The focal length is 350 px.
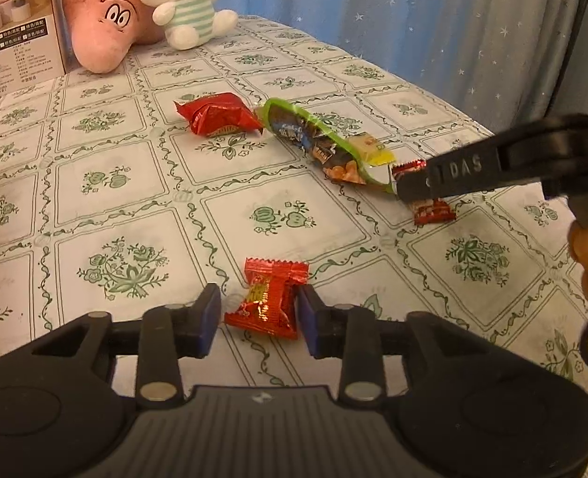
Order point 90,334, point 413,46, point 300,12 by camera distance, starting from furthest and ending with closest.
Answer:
point 413,46 → point 300,12 → point 90,334

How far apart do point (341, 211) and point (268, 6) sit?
64.6 cm

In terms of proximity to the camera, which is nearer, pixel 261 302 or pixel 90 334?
pixel 90 334

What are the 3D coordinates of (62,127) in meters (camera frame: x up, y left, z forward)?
(0.102, 0.215, 0.263)

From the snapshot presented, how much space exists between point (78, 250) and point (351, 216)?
17.1 centimetres

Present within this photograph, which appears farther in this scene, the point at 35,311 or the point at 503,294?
the point at 503,294

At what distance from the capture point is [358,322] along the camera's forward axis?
0.307 ft

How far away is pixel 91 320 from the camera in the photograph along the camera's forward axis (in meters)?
0.08

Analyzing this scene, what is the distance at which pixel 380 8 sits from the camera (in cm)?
66.8

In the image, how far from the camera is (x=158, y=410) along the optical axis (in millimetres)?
57

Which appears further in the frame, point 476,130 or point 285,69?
point 285,69

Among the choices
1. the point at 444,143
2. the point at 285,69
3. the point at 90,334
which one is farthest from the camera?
the point at 285,69

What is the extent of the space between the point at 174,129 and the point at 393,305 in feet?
0.72

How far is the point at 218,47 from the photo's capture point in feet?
1.40

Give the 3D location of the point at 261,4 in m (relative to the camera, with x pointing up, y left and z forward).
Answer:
(0.501, 0.060, 0.629)

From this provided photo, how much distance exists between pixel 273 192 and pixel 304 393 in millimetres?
177

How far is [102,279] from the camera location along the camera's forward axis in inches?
6.67

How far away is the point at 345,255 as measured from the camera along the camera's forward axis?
19.9 centimetres

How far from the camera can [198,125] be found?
248mm

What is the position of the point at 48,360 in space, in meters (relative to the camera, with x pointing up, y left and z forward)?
(-0.029, 0.053, 0.061)

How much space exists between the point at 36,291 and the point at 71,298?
26 millimetres

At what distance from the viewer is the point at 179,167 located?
0.784 ft

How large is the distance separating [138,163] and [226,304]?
13.9cm
